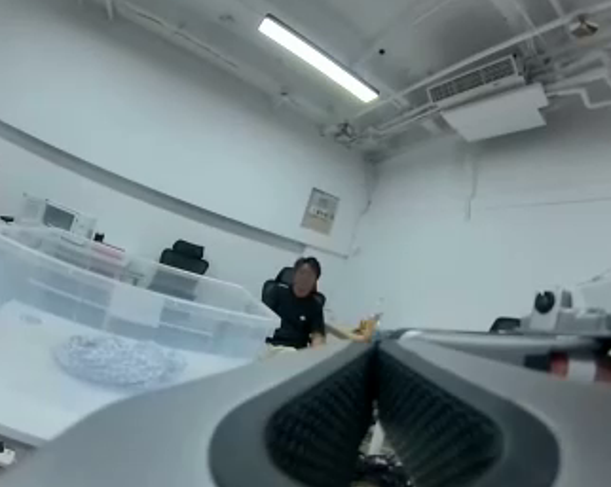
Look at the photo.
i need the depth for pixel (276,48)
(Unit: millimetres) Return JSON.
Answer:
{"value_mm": 2761}
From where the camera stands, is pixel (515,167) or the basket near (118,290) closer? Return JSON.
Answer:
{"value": "basket near (118,290)"}
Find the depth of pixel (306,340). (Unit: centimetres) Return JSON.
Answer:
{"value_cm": 211.7}
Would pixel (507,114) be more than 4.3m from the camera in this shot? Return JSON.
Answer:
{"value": false}
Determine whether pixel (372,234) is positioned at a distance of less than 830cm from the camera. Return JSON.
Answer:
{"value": true}
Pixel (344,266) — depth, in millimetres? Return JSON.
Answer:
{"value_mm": 4057}
